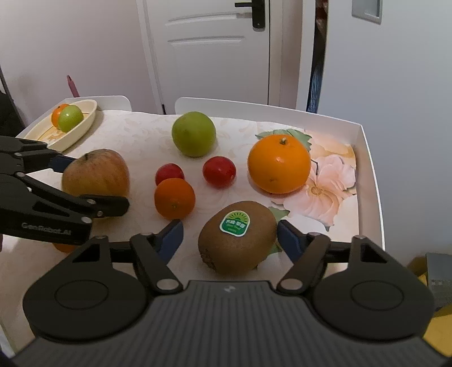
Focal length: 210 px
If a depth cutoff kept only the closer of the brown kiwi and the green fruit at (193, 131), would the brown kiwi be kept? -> yes
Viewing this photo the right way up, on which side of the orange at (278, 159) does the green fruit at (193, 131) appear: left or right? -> left
